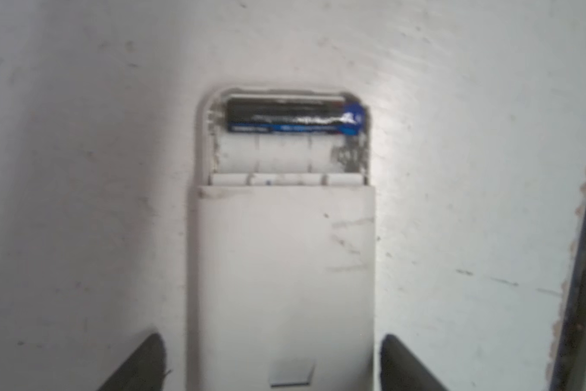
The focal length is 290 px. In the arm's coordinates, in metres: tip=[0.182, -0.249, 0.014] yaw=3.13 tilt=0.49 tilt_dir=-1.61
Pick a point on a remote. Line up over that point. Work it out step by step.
Remote: at (283, 282)
Going straight down, the gripper lands at: (263, 352)
Offset right in the image ≈ 0.006 m
Offset up in the image ≈ 0.023 m
Image right, in the arm's axes = (cos(yaw), sin(yaw)) = (cos(3.13), sin(3.13)) = (-1.000, 0.012)
Image up, in the arm's axes = (-sin(yaw), cos(yaw)) = (-0.012, -1.000)
Move = offset right × image right + offset up × image up = 0.006 × (-1.000, 0.012) + 0.023 × (-0.012, -1.000) = (-0.006, -0.023) m
Target = tip + move = (0.182, -0.249) + (-0.006, -0.023) = (0.176, -0.272) m
Length of the move = √((-0.006)² + (-0.023)²) = 0.024 m
Lined up already (within 0.02 m)? 0.024 ≥ 0.02, so no
